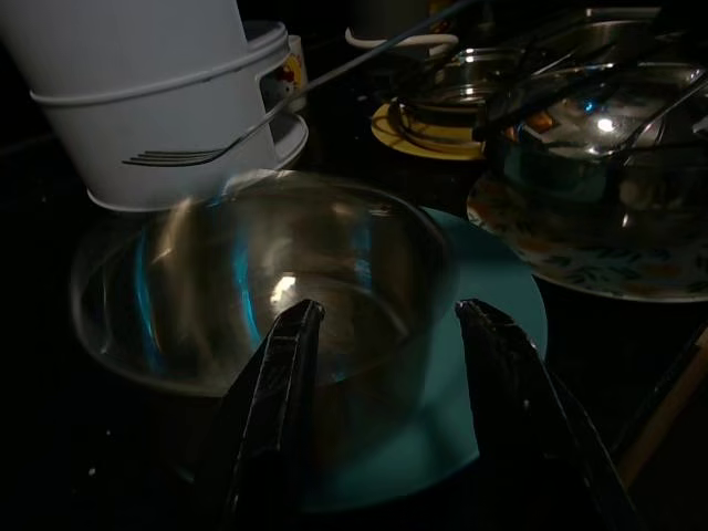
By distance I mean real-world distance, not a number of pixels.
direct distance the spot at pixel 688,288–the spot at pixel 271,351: 24 centimetres
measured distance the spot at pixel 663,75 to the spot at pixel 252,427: 35 centimetres
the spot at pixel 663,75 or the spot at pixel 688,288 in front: the spot at pixel 688,288
